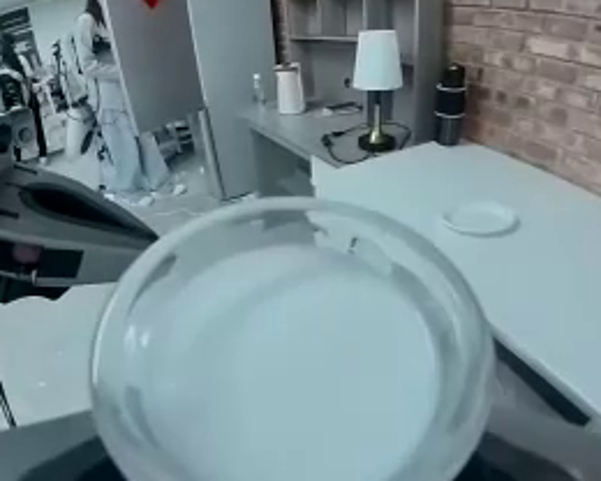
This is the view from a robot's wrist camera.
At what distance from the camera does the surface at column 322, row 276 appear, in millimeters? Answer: 70 millimeters
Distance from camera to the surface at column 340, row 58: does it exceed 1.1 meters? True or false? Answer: True
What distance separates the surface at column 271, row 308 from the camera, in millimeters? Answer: 66 millimeters
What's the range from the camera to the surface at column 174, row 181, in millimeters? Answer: 2696 millimeters
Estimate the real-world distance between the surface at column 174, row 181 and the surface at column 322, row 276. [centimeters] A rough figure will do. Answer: 286 centimeters
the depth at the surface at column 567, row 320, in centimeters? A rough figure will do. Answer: 48 centimeters
